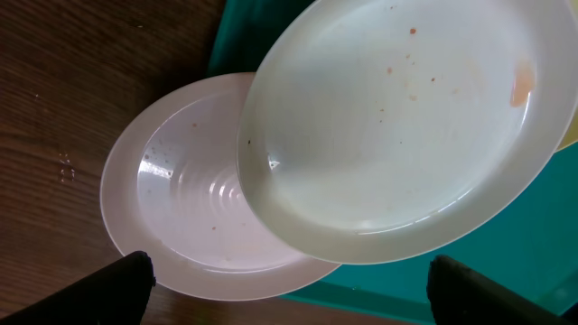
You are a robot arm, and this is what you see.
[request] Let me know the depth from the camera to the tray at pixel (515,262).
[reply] 0.285 metres
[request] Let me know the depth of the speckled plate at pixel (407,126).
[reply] 0.176 metres
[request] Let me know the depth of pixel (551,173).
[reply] 0.233 metres
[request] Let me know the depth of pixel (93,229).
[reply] 0.232 metres
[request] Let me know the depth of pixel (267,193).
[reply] 0.179 metres
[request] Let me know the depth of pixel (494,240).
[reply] 0.267 metres
